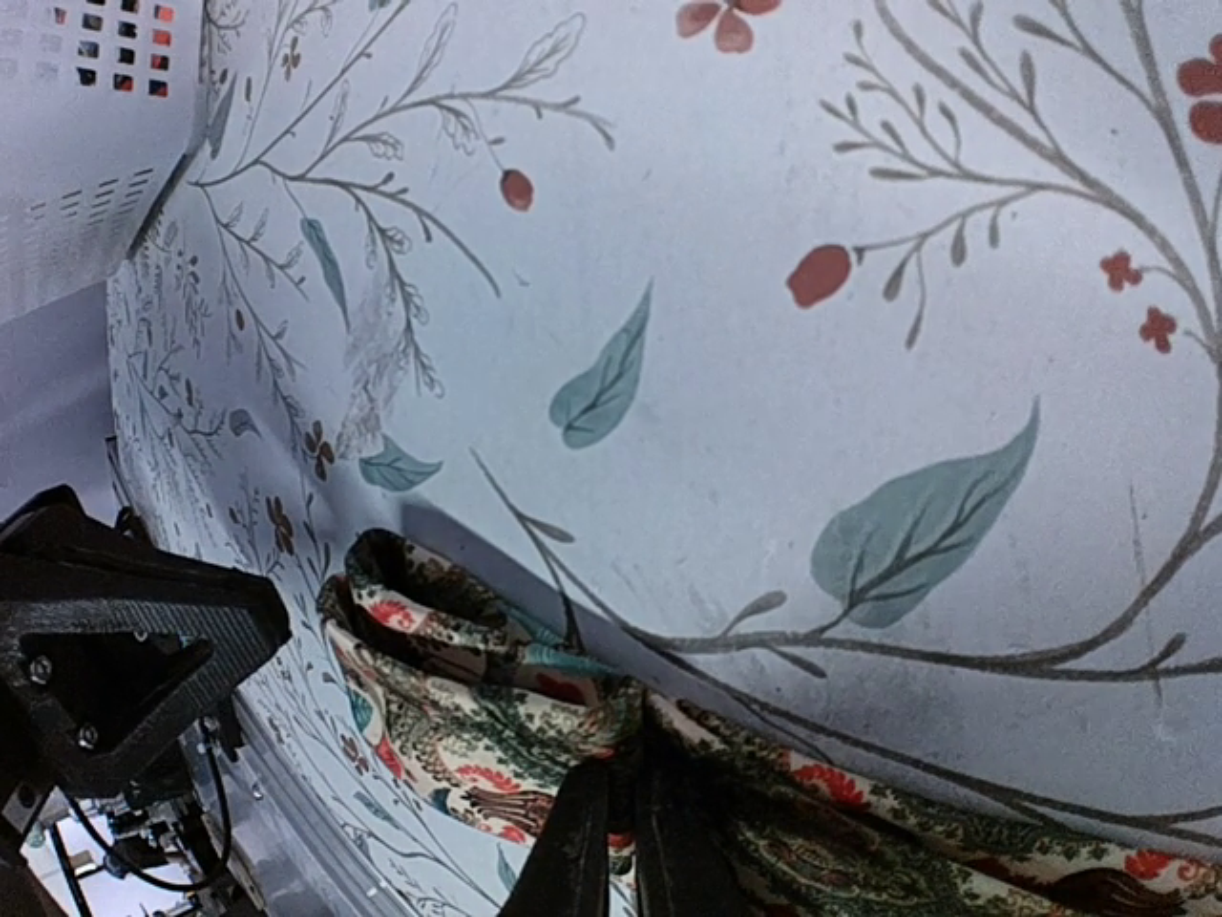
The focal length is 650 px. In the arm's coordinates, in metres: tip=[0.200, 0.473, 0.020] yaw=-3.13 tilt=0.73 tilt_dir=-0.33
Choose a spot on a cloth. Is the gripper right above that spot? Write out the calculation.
Cloth: at (472, 702)
Spot straight below the gripper: (623, 787)
Offset right in the picture ~ -0.020 m
Offset up in the picture ~ 0.014 m
Picture right, in the arm's axes = (cos(yaw), sin(yaw)) = (cos(-3.13), sin(-3.13)) = (-1.000, -0.012)
Picture up, in the arm's axes = (-sin(yaw), cos(yaw)) = (0.012, -1.000)
Move = offset right * picture right + offset up * picture up = -0.020 * (-1.000, -0.012) + 0.014 * (0.012, -1.000) = (0.020, -0.014) m
Target = tip + move = (0.200, 0.473) + (0.020, -0.014) = (0.220, 0.459) m
Length of the move = sqrt(0.020**2 + (-0.014)**2) = 0.024 m
Lined up (within 0.02 m)? 0.024 >= 0.02, so no
